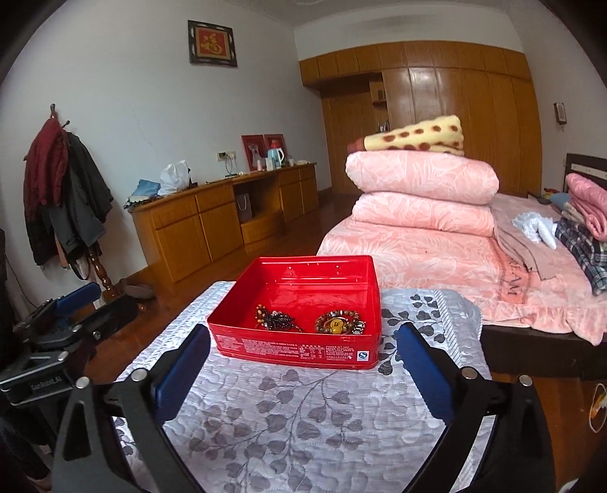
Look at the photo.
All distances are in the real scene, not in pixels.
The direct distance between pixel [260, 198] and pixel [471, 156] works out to 282.0 centimeters.
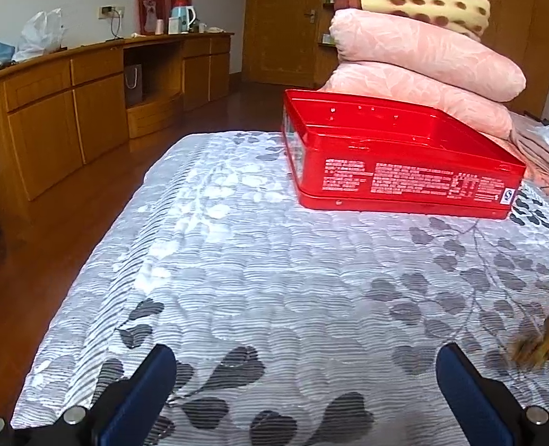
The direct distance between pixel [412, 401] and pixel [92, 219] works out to 128.8 centimeters.
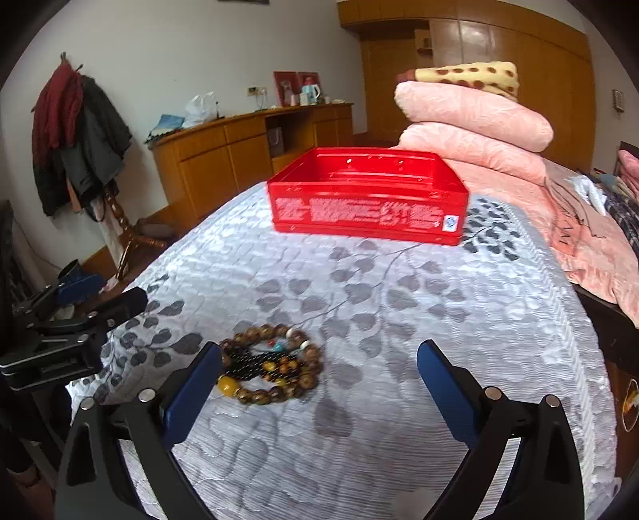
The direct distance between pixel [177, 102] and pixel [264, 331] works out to 209.5 centimeters.
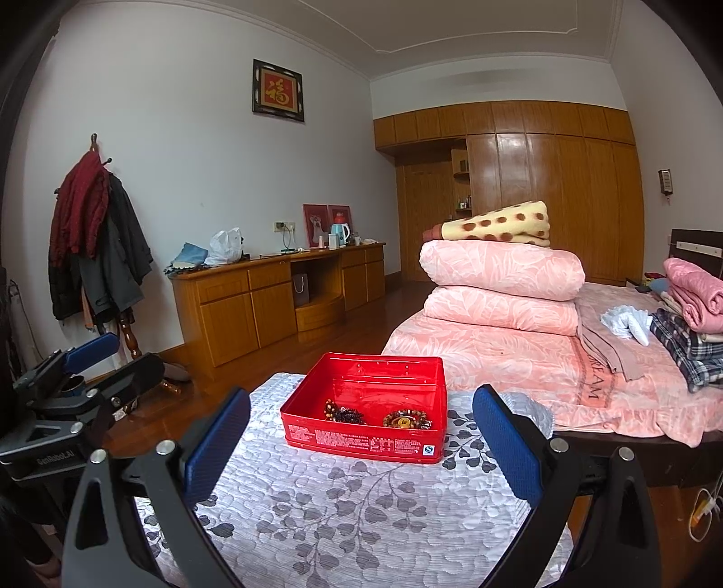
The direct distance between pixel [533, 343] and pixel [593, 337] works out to 23.6 centimeters.
